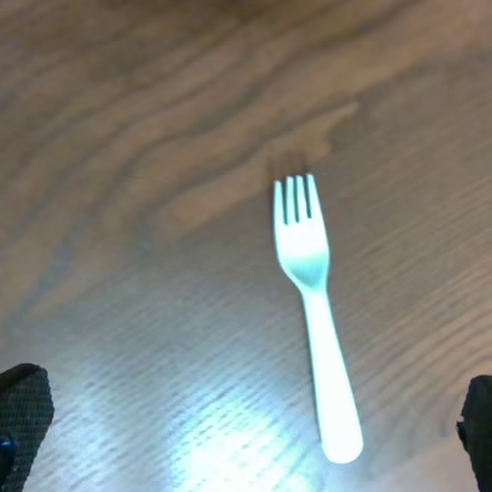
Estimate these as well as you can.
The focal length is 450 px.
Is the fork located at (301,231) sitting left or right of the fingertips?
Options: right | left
right
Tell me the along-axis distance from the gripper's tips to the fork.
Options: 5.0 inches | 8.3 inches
5.0 inches
